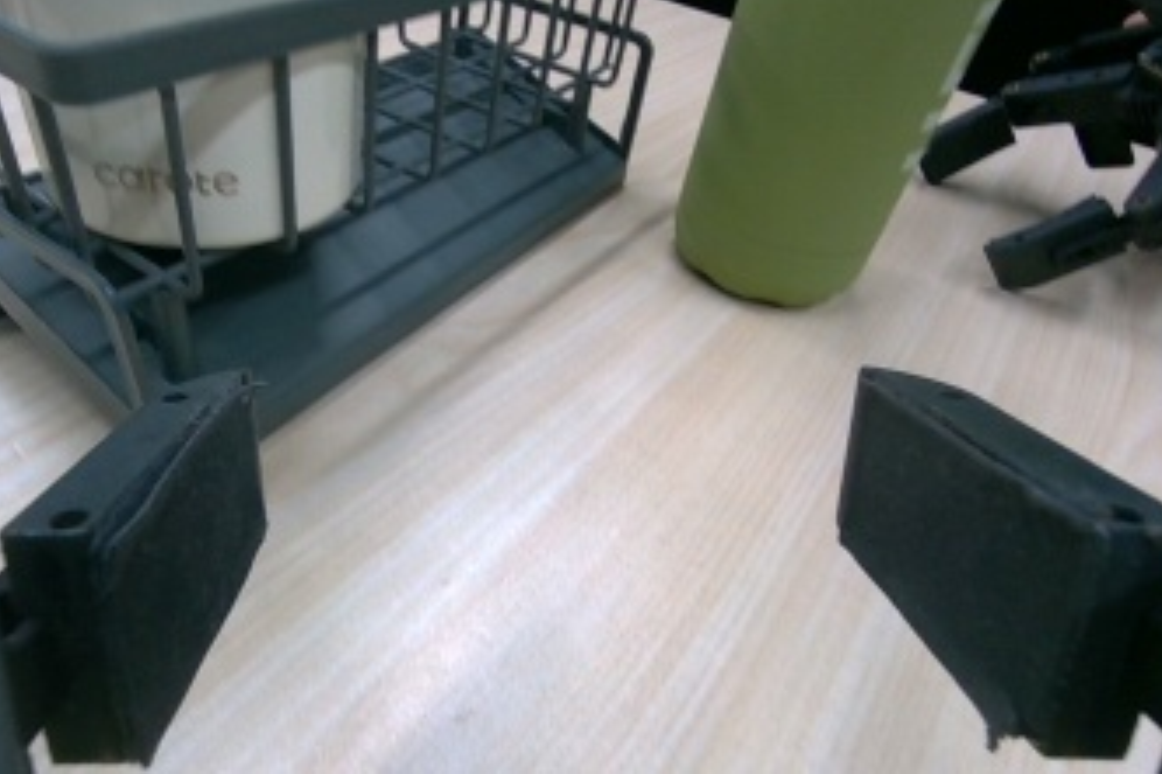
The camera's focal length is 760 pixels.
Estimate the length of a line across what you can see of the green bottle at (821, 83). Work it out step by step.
Physical span ≈ 6.5 cm
Edge pixels: (730, 37), (923, 136)
Apparent span = sqrt((923 - 730)^2 + (136 - 37)^2) = 217 px
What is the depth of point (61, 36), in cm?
14.1
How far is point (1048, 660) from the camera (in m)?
0.06
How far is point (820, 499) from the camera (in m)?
0.20
